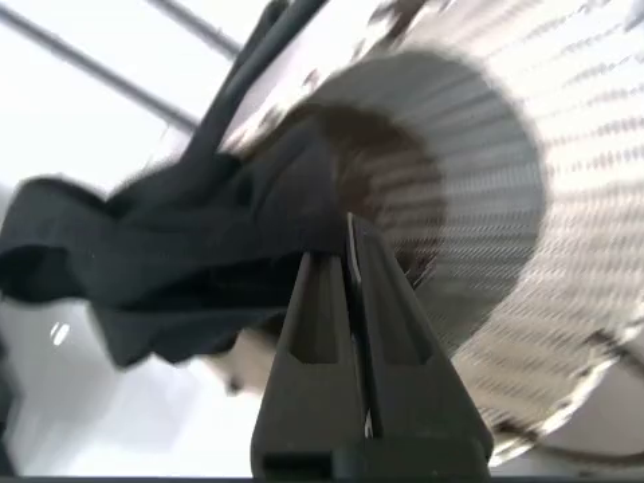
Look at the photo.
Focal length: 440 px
> For this image, is the surface at (368, 44) less than 10cm away from the camera? (Y/N)
N.
> Taking 20cm as the threshold, is the surface at (588, 171) beyond it from the camera? (Y/N)
Y.
> Is the surface at (621, 73) located more distant from the camera compared to the surface at (200, 132)? (Y/N)
N.
> Which one is less deep in the scene, the surface at (608, 352) or the surface at (391, 122)?
The surface at (608, 352).
> So how far away from us is the surface at (16, 116) in this picture (cm)?
Roughly 53.8cm.
> Using depth, how far is the surface at (16, 116) from the surface at (200, 132) (cm)?
Roughly 23.3cm.
> How far from the surface at (391, 122) is the surface at (621, 73) (cm)?
Straight line: 25.9cm.
